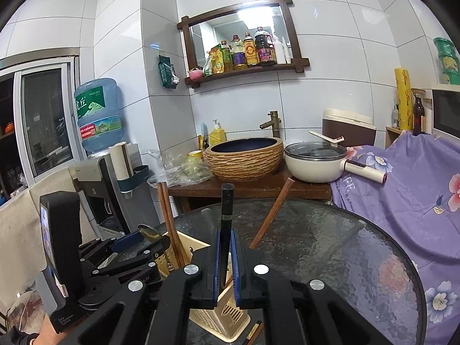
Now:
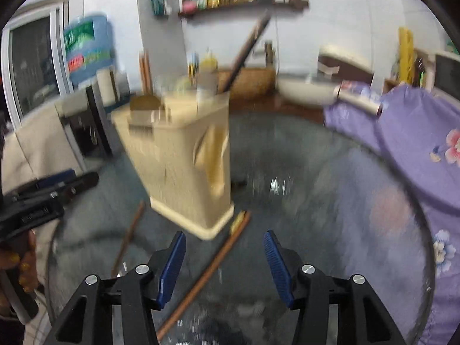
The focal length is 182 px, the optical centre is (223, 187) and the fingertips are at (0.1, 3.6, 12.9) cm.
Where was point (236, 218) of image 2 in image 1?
[252, 326]
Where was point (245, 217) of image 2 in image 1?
[259, 324]
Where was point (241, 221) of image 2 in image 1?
[256, 327]
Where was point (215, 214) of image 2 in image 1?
[236, 328]
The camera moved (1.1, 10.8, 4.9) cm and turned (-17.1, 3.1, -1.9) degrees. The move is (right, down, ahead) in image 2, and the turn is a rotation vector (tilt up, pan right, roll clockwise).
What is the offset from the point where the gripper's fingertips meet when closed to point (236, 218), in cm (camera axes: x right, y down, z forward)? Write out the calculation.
Same point in image 1: (252, 326)
Lens distortion: too large to triangulate
Depth by eye ≈ 25.1 cm
Right of the camera = (x - centre x) · depth / focal length = (236 - 223) · 25.1 / 182 = 1.8 cm
Down from the camera = (y - centre y) · depth / focal length = (218 - 187) · 25.1 / 182 = 4.3 cm
Offset = (right, down, depth) - fingertips = (1.8, 4.3, 25.1) - (0.1, 3.6, 12.9) = (1.7, 0.7, 12.2) cm
Is that point where the fingertips would close? no
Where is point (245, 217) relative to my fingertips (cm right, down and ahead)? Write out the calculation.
Same point in image 1: (259, 324)
Lens distortion: too large to triangulate
Depth by eye ≈ 24.5 cm
Right of the camera ≈ 3.0 cm
Down from the camera ≈ 4.2 cm
Offset = (right, down, depth) - fingertips = (3.0, 4.2, 24.5) - (0.1, 3.6, 12.9) = (2.9, 0.6, 11.6) cm
Is that point where the fingertips would close? no
